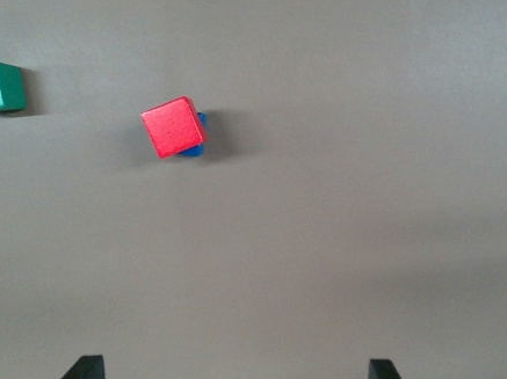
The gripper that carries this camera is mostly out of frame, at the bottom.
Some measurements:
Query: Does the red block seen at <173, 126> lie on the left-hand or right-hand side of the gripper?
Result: left
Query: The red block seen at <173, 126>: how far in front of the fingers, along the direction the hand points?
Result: 304 mm
